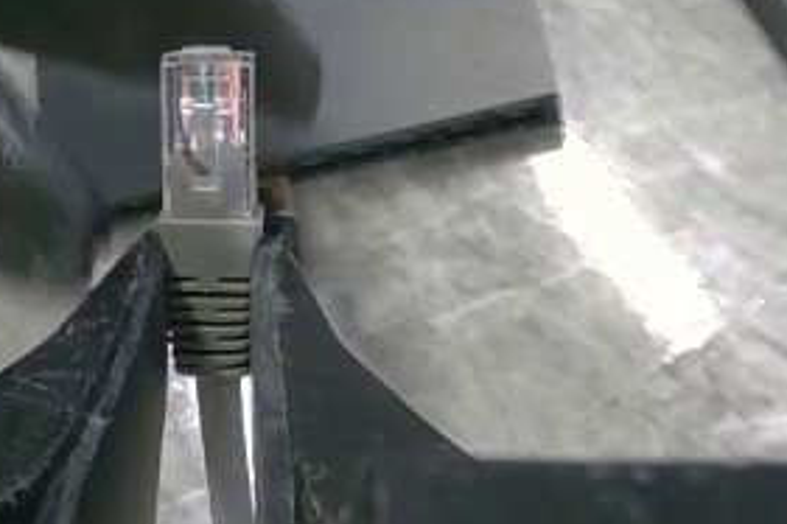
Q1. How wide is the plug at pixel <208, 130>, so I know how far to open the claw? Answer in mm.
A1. 13 millimeters.

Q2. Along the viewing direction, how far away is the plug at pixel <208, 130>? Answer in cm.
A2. 14.0 centimeters.

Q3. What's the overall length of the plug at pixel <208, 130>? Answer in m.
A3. 0.042 meters.

